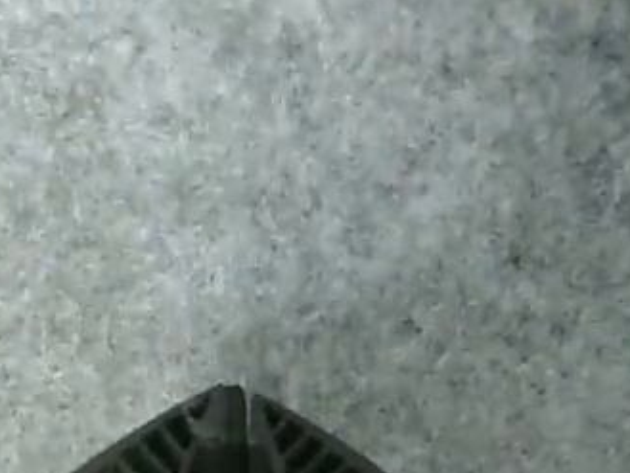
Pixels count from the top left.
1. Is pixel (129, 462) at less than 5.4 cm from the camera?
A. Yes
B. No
B.
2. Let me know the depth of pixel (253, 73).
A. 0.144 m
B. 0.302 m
A.
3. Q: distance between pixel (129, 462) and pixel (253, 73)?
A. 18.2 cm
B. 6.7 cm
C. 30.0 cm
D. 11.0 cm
B.
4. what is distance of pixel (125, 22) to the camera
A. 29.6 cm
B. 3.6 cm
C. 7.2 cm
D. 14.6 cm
D.
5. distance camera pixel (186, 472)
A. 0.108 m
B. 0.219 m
A.
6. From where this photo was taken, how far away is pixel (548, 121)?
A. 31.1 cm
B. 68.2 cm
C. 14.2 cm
C.
